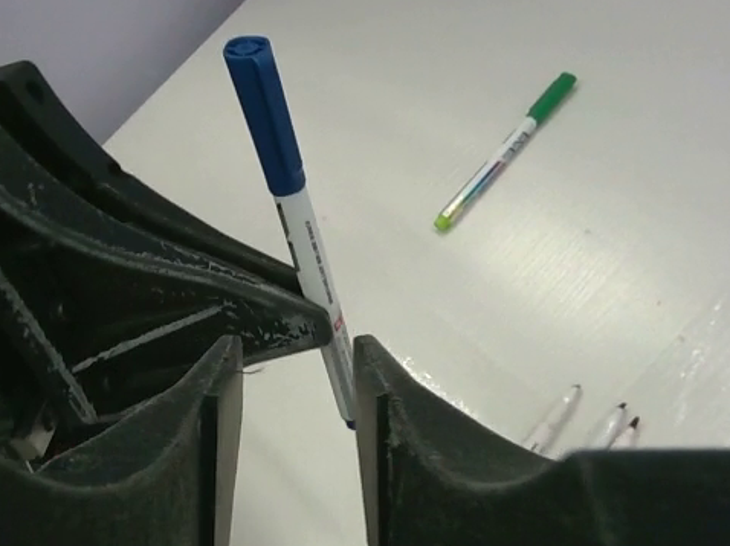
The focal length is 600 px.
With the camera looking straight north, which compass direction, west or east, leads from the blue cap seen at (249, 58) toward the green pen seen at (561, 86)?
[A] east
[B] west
A
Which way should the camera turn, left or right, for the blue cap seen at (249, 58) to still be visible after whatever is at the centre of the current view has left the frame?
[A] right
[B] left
B
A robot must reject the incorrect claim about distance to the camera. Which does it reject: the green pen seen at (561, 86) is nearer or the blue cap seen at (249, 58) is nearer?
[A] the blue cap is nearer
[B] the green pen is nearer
B
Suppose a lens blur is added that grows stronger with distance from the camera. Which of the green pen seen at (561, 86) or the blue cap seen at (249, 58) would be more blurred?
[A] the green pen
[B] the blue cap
A
